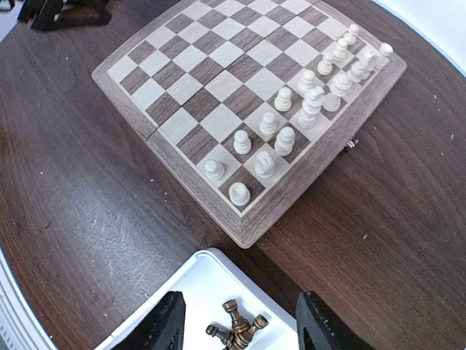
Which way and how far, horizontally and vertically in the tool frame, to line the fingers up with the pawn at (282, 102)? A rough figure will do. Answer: 4 cm right, 6 cm up
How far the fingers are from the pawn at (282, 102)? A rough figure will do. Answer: 19 cm
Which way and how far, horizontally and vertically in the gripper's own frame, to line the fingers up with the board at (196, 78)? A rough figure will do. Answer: 4 cm left, 8 cm up
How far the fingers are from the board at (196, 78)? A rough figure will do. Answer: 22 cm
